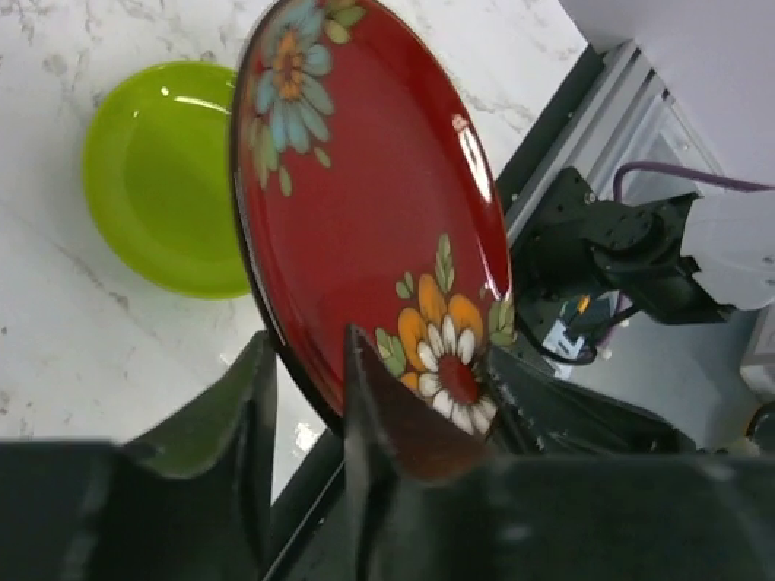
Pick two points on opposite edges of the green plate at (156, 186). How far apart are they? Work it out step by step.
Physical span: about 13.3 cm
Edges: (154, 68), (169, 288)
Span in the image = sqrt((169 - 154)^2 + (288 - 68)^2) = 221 px
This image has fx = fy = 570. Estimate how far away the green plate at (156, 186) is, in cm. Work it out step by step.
Distance from the camera = focal length * physical span / span in the image = 570 * 13.3 / 221 = 34.3 cm
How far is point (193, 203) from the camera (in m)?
0.360
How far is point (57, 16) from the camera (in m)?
0.340
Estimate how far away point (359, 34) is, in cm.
20.4
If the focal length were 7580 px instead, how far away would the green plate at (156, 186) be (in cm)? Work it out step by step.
Distance from the camera = focal length * physical span / span in the image = 7580 * 13.3 / 221 = 456.2 cm
